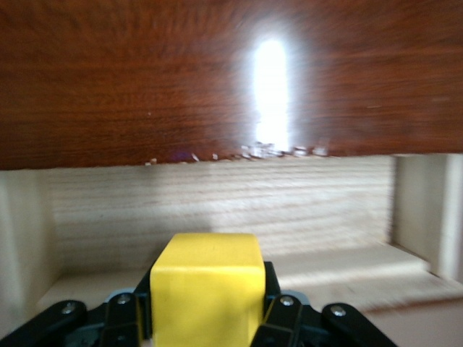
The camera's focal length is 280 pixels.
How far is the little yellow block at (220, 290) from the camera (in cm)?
12.5
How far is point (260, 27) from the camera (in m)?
0.14
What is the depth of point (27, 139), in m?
0.13
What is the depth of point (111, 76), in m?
0.13
